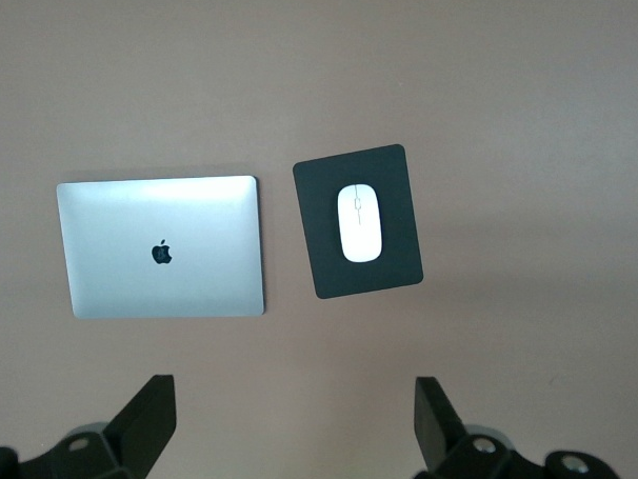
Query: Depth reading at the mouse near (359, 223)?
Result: 58.1 cm.
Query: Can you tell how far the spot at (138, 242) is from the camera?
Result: 61.8 cm.
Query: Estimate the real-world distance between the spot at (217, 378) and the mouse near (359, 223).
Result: 33.8 cm.
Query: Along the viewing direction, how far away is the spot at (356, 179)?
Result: 59.7 cm.
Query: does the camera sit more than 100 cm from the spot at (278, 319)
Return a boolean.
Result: False
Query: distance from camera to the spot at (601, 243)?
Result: 59.5 cm.
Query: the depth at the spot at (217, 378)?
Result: 65.2 cm.
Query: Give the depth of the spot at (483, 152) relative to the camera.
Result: 58.5 cm.
